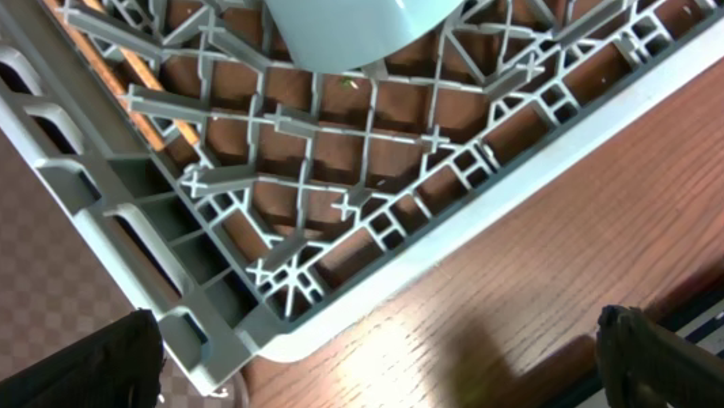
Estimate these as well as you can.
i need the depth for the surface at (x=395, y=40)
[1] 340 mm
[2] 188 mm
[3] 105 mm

2

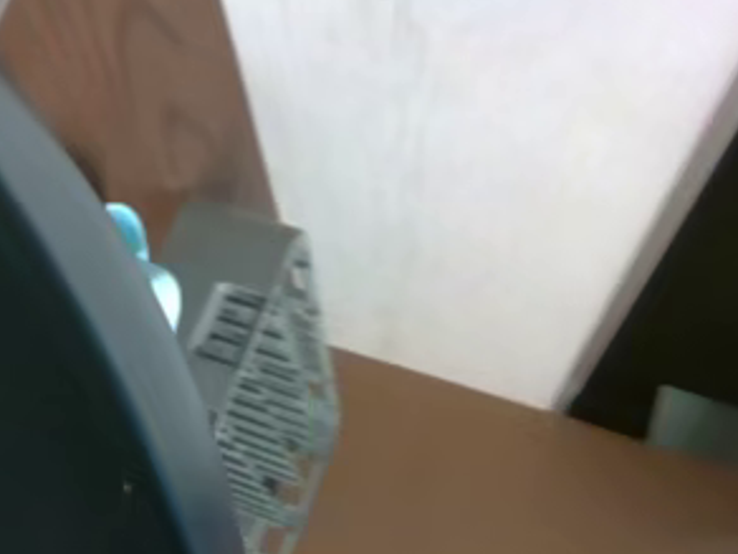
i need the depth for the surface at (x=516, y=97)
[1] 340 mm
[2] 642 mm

2

